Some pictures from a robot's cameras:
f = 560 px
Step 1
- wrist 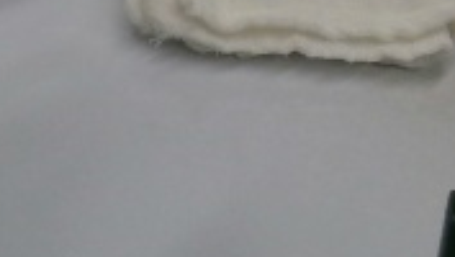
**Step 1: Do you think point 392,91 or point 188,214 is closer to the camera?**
point 188,214

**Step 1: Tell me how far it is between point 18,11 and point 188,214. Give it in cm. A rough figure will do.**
about 11 centimetres

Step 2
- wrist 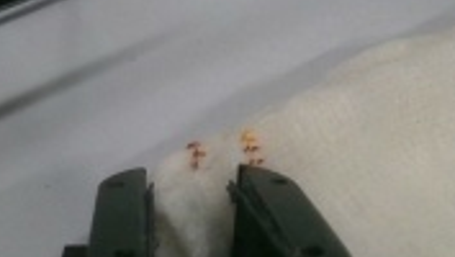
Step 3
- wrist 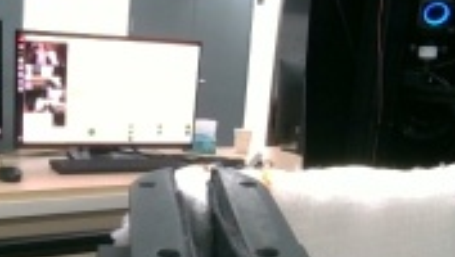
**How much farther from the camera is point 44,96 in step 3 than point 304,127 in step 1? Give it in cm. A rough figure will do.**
145 centimetres

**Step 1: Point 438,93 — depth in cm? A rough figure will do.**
about 24 centimetres

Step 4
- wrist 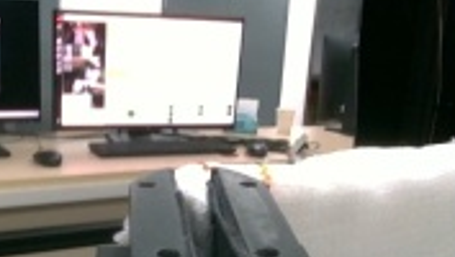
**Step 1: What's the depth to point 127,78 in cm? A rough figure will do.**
about 21 centimetres

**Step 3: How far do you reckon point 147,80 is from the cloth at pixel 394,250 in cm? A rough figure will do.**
about 171 centimetres

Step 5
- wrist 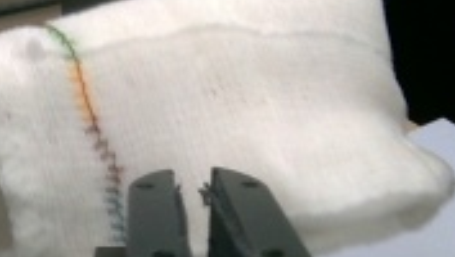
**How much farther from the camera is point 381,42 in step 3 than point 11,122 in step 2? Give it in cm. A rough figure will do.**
135 centimetres

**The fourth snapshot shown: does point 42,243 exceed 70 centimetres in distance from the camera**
yep

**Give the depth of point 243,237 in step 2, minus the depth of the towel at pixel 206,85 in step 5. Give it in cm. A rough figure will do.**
-5 centimetres

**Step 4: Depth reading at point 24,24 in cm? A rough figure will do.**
about 158 centimetres

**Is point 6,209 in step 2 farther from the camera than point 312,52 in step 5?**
nope

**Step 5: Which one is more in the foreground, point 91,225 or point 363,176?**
point 91,225

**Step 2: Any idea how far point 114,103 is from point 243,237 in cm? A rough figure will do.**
about 5 centimetres

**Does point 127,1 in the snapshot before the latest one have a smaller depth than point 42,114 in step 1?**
nope

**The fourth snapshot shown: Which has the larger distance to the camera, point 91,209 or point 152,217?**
point 91,209

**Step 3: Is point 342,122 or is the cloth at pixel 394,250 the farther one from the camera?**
point 342,122

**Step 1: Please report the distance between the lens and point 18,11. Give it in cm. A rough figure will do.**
about 22 centimetres

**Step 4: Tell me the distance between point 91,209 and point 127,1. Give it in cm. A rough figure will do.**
about 366 centimetres

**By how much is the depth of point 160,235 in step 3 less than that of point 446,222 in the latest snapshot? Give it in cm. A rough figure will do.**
46 centimetres

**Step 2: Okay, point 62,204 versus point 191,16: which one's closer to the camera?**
point 62,204

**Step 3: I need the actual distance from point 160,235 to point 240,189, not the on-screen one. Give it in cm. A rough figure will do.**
about 2 centimetres

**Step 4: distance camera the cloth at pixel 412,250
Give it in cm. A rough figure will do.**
about 15 centimetres

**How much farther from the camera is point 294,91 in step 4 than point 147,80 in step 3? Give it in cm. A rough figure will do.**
410 centimetres

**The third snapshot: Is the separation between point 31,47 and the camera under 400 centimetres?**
yep

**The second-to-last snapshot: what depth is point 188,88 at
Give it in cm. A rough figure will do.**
about 181 centimetres

